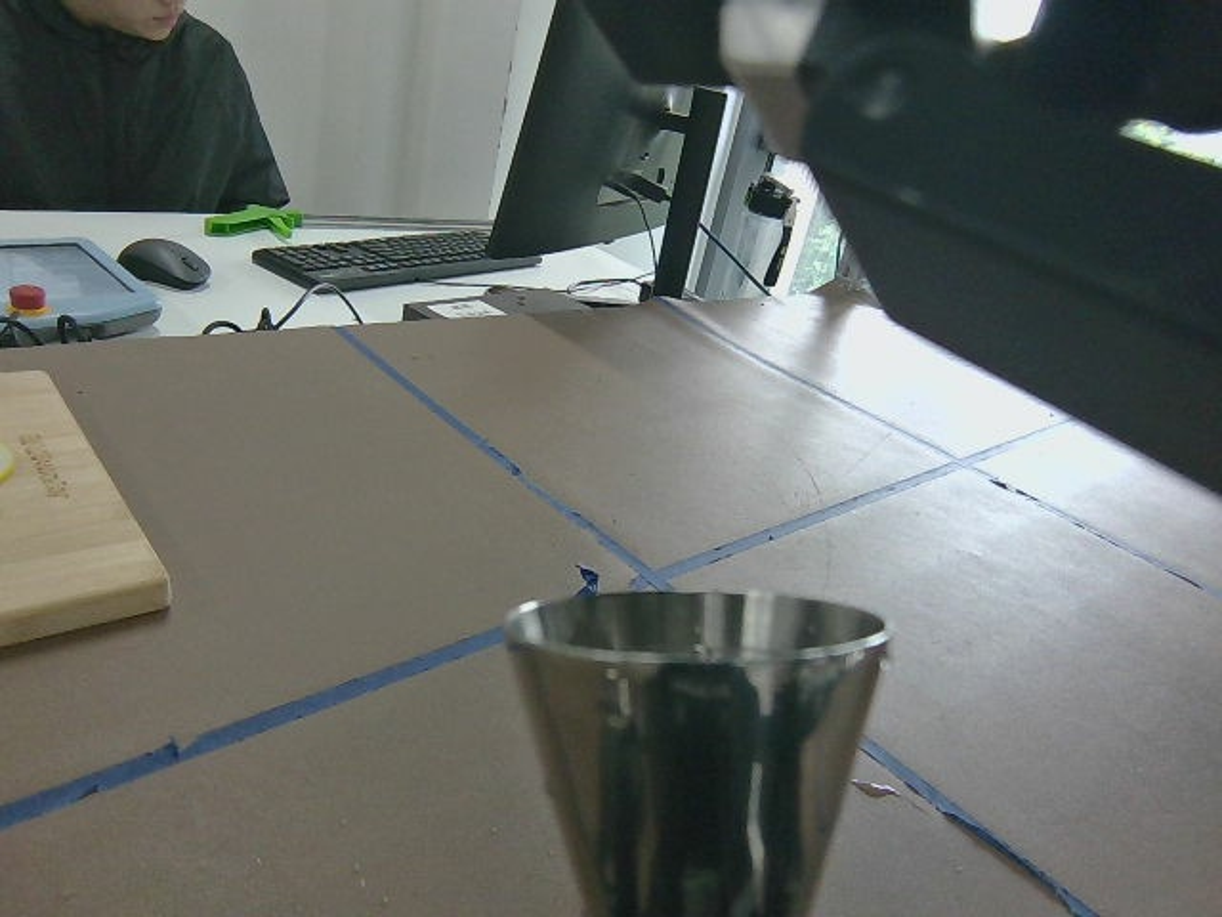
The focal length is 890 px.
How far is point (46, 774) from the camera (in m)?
0.32
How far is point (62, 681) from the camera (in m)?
0.36
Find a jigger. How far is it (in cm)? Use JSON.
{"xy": [697, 747], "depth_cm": 18.1}
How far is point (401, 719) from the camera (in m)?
0.38
